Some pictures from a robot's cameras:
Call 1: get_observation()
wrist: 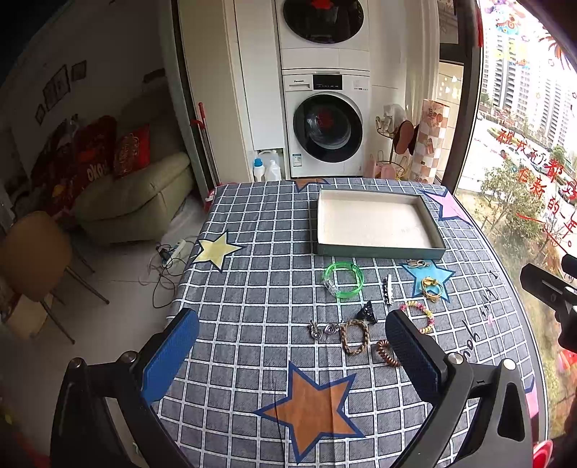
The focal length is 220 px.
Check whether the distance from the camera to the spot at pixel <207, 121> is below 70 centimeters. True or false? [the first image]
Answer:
false
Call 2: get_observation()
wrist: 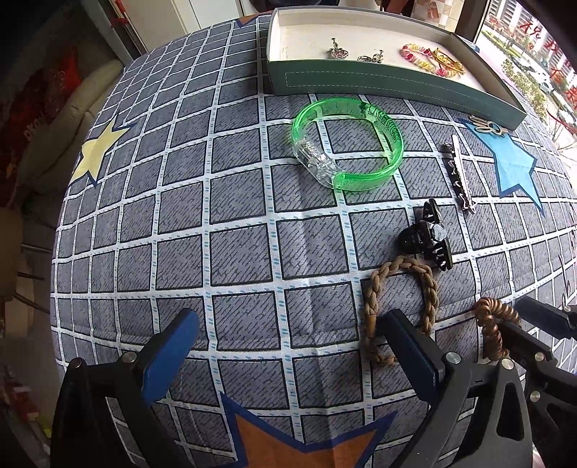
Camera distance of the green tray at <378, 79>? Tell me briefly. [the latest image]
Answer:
Depth: 13.2 centimeters.
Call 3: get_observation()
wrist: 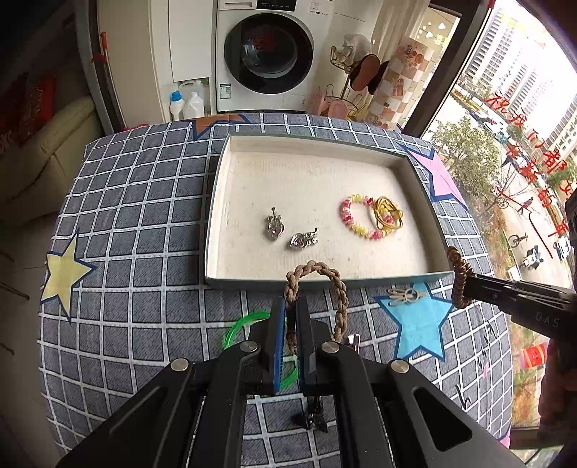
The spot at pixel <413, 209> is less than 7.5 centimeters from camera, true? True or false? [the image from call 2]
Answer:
false
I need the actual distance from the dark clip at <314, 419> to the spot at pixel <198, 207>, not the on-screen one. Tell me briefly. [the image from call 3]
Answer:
Around 26.1 centimeters.
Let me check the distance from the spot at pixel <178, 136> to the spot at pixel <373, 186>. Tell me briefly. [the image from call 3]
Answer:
About 32.3 centimeters, straight-line.
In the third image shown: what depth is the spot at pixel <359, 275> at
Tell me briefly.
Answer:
The depth is 23.9 centimeters.
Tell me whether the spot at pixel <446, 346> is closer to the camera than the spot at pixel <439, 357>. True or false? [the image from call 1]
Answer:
false
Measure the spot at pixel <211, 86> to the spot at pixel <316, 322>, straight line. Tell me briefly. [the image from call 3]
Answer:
Roughly 143.1 centimeters in a straight line.
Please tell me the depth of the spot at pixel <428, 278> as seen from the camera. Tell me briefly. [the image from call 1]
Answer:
That's 38.1 centimeters.
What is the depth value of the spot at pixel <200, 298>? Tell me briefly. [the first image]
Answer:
Looks like 40.2 centimeters.
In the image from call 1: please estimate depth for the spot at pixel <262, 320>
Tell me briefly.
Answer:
Depth: 36.4 centimeters.
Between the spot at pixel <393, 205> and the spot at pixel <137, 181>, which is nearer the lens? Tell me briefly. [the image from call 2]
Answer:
Pretty sure it's the spot at pixel <393, 205>.
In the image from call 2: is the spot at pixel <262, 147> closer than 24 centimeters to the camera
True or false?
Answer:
true
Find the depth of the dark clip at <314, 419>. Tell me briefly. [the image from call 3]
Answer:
Looks like 15.5 centimeters.
